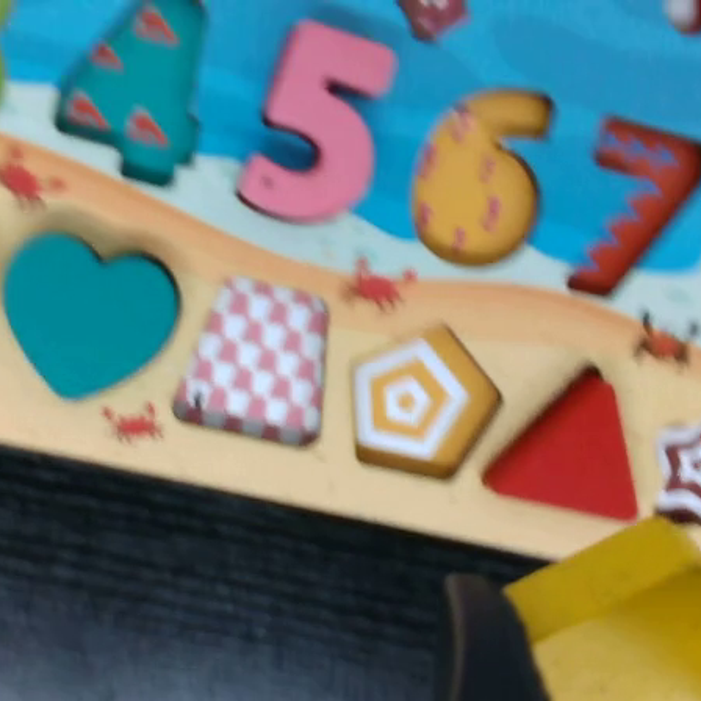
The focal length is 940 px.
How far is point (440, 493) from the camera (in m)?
0.227
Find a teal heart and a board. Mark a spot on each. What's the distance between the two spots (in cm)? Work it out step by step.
Teal heart: at (91, 319), depth ≈ 20.3 cm
Board: at (313, 265), depth ≈ 21.3 cm
Difference across the image ≈ 5.0 cm
Depth difference = 21.3 - 20.3 = 1.0 cm
Total distance = √(difference across the image² + depth difference²) = √(5.0² + 1.0²) = 5.1 cm
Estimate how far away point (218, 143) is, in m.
0.206
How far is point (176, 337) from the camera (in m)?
0.212
